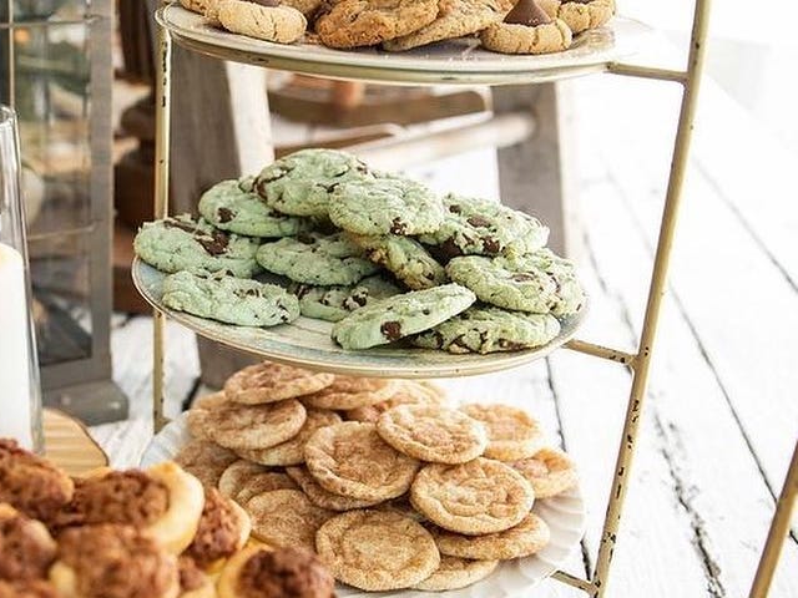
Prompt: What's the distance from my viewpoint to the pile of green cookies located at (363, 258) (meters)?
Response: Estimated at 0.952 m.

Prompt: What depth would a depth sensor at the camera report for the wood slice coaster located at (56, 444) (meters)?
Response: The camera is 1.044 m from the wood slice coaster located at (56, 444).

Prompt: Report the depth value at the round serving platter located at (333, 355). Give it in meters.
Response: It's 0.869 m away.

